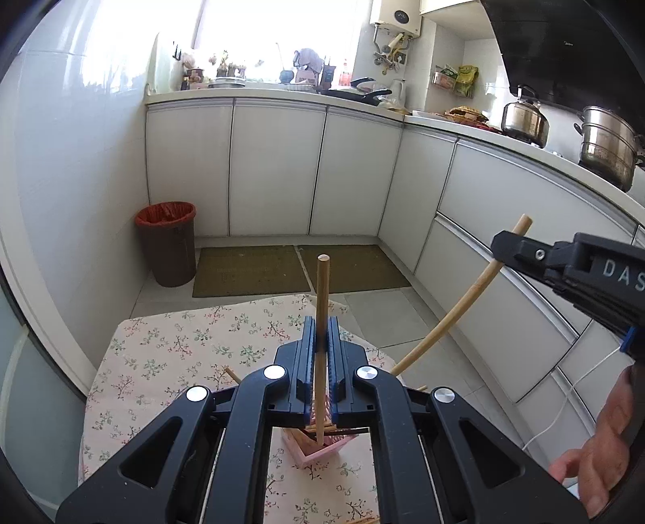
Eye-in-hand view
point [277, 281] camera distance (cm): 106.8
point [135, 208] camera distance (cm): 78.9
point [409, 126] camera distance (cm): 103.0
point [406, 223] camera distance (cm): 114.2
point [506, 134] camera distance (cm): 72.8
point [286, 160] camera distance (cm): 103.8
